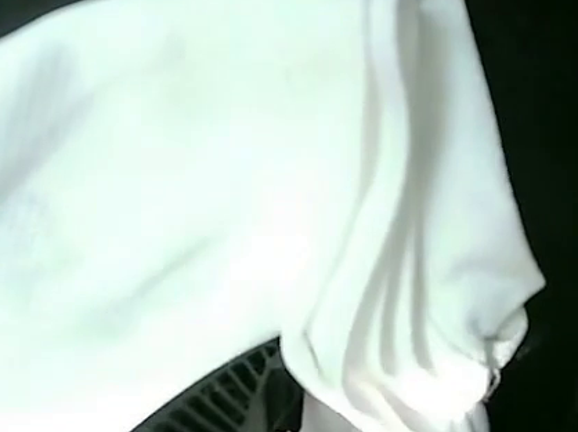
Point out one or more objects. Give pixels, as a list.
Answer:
- white shirt [154,203]

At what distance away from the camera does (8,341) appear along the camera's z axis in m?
0.134

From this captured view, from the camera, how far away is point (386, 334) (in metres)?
0.118

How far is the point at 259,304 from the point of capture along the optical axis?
124mm

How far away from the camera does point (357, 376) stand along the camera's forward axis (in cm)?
11.9

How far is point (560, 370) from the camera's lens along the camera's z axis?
0.116 m

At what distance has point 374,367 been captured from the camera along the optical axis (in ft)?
0.390

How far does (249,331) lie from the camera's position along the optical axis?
12.4 cm

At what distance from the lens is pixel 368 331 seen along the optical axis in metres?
0.117
